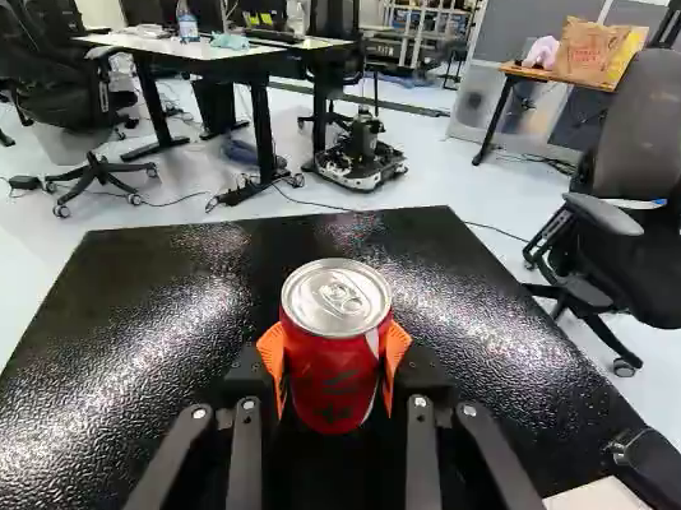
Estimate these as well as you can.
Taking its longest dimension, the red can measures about 111 mm.
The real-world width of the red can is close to 54 mm.
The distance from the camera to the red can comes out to 168 mm.
